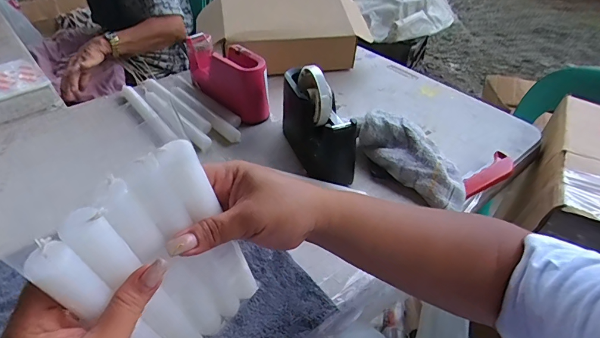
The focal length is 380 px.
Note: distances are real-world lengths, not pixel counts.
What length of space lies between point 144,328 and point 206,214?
9.5 centimetres

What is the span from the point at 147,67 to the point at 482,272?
1169mm

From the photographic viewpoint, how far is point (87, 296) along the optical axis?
0.704ft

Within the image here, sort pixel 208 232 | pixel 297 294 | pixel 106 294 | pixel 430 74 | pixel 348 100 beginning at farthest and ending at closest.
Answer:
pixel 430 74
pixel 348 100
pixel 297 294
pixel 208 232
pixel 106 294

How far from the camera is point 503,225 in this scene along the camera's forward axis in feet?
1.110

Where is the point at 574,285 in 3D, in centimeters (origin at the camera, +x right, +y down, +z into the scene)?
(19.1, 8.1, 26.7)

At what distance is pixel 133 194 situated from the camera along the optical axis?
0.223 m

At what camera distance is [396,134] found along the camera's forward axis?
0.561 metres

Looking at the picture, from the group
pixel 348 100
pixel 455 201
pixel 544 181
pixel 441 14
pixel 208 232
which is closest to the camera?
pixel 208 232

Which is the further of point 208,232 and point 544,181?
point 544,181

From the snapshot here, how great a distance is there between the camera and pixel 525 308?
0.924 ft

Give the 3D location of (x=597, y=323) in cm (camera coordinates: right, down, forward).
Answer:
(18.7, 9.7, 24.0)

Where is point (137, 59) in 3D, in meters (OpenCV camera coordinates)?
(-0.511, -0.345, 1.201)

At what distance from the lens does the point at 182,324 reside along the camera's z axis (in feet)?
1.017

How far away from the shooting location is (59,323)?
21.4 cm

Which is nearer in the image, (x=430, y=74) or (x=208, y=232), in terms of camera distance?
(x=208, y=232)

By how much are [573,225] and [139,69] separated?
3.844 ft

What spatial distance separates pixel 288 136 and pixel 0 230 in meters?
0.402

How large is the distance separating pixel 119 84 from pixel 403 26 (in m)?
1.521

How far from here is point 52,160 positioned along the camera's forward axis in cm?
57.3

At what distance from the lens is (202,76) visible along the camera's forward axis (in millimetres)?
702

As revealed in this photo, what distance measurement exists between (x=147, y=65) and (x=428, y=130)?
93.3cm

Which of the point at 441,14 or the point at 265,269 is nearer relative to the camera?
the point at 265,269
